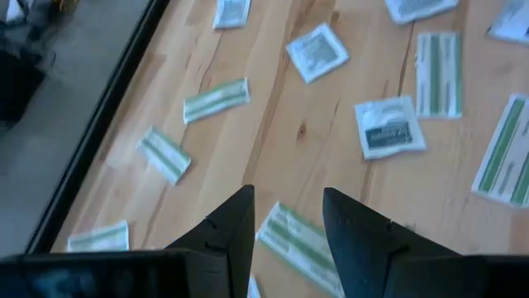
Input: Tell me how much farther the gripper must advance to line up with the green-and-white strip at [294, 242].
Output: Around 98 mm to go.
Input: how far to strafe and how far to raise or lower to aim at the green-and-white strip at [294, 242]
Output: It needs 14 mm right and 102 mm down.
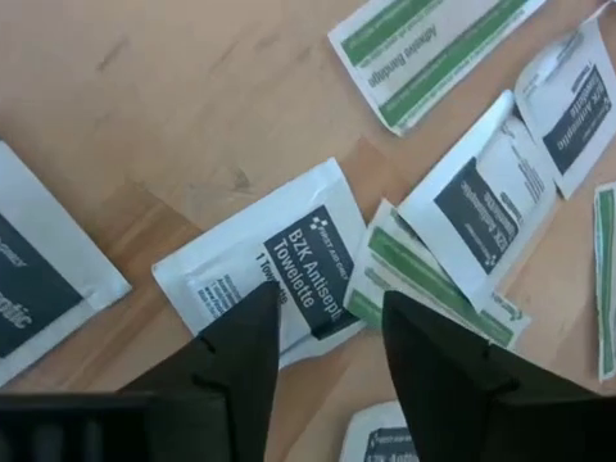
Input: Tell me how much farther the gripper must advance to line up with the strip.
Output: Around 33 mm to go.
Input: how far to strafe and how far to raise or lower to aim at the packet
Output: It needs 16 mm left and 12 mm up.
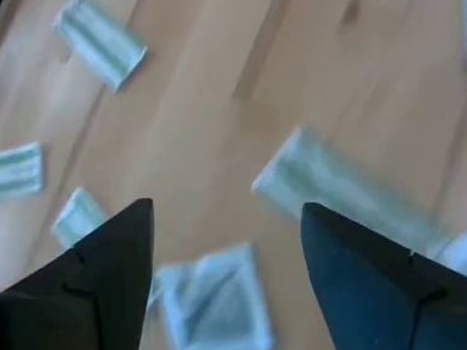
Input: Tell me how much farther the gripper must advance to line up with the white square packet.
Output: Around 75 mm to go.
